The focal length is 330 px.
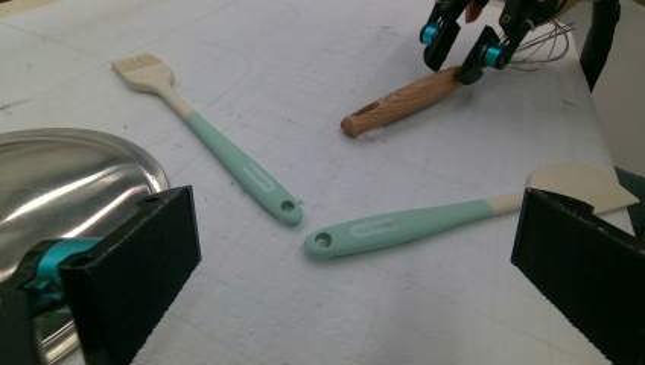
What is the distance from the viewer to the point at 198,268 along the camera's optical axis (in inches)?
5.85

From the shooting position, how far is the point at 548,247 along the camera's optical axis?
3.18 inches

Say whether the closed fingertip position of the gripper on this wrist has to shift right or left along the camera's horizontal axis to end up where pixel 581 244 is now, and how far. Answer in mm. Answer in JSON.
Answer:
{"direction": "right", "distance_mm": 47}

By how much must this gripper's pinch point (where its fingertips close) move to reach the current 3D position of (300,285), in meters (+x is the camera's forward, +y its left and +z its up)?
(0.035, 0.020, -0.039)

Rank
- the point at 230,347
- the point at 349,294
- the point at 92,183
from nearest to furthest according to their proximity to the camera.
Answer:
1. the point at 230,347
2. the point at 349,294
3. the point at 92,183

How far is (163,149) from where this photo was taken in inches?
7.83

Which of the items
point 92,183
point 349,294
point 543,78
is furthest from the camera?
point 543,78

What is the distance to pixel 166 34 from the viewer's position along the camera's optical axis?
30.4 cm

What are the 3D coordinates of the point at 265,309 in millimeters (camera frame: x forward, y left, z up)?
(139, 24, -54)

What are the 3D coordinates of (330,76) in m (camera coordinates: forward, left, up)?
(0.279, -0.007, 0.090)

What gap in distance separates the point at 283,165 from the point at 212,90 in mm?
95

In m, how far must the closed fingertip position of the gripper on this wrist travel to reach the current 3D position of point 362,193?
0.08

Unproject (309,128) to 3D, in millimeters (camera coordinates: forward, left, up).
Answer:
(227, 9, 37)

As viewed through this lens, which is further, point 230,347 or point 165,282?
point 230,347

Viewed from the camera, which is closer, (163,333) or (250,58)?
(163,333)

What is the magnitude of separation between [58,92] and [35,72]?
0.04 m

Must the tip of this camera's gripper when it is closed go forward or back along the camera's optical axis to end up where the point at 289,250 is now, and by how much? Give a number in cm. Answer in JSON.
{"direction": "forward", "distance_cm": 4.6}

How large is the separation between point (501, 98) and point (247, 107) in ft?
0.71

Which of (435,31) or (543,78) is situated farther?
(543,78)

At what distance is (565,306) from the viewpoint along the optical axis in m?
0.08

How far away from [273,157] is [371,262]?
8.8 cm

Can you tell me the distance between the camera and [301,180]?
193 mm

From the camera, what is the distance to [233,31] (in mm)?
321

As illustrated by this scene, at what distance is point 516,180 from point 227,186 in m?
0.18

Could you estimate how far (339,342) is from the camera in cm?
13.3

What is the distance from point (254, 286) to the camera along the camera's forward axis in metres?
0.15

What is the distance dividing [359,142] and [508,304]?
126 mm
